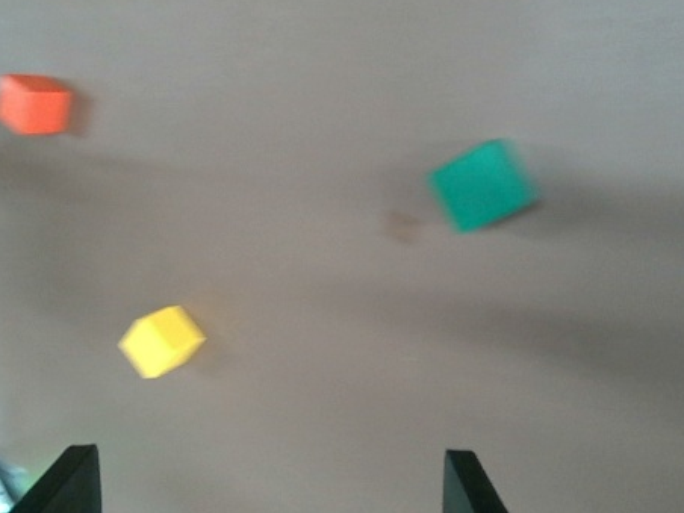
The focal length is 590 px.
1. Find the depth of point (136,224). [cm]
The distance between the lens and point (136,224) is 63.4 centimetres.
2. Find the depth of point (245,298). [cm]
The distance between the lens and point (245,298) is 58.6 centimetres.
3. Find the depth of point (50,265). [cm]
The distance between the lens and point (50,265) is 72.5 centimetres.
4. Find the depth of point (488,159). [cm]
The distance between the lens and point (488,159) is 39.2 centimetres.
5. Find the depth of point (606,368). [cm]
The distance between the lens and point (606,368) is 43.9 centimetres.
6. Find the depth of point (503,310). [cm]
The distance between the lens and point (503,310) is 46.5 centimetres.
